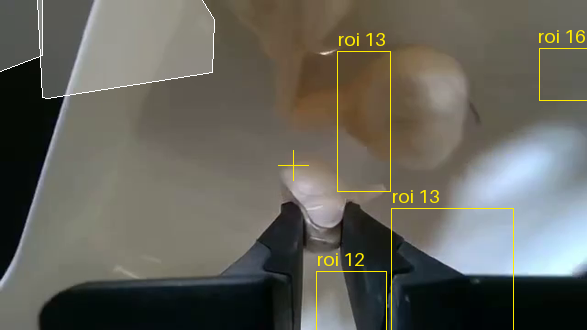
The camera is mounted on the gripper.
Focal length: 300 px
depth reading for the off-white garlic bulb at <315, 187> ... 10.8cm.
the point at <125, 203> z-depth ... 14.8cm.
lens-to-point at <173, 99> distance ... 12.8cm.
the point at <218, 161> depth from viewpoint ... 14.3cm.
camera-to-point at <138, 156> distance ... 13.8cm.
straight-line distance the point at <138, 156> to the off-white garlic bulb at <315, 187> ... 8.7cm.
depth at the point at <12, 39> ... 11.2cm.
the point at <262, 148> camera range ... 14.1cm.
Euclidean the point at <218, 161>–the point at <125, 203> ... 5.3cm.
